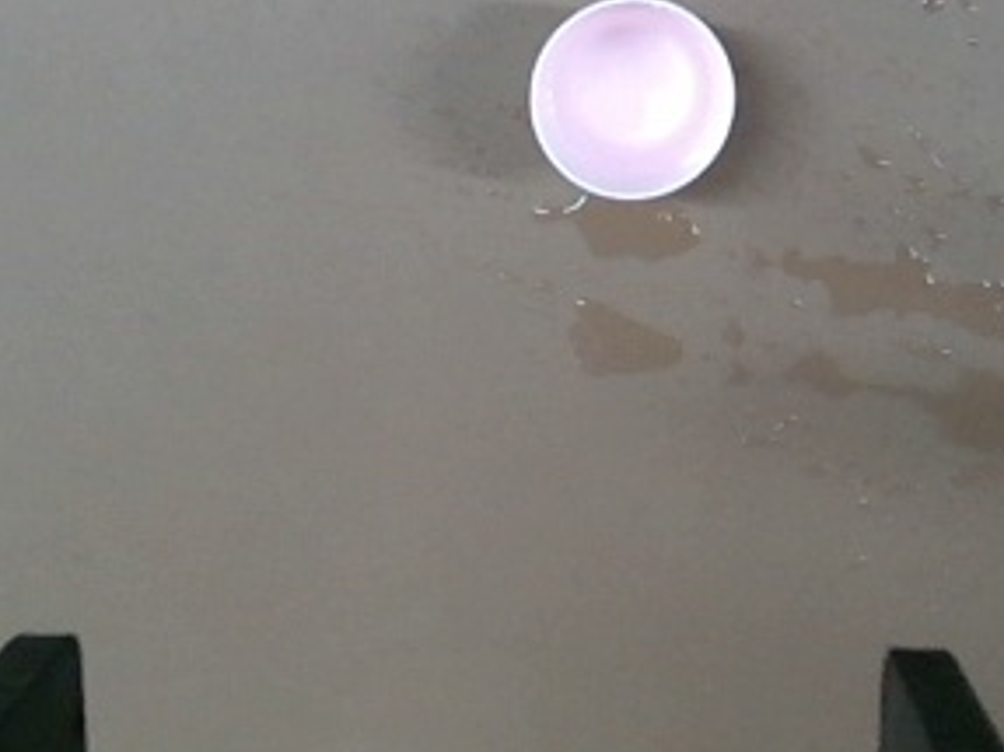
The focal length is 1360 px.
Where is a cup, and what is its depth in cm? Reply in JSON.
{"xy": [631, 96], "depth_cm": 55.6}
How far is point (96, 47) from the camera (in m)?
0.60
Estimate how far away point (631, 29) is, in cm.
55.7
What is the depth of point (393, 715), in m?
0.65
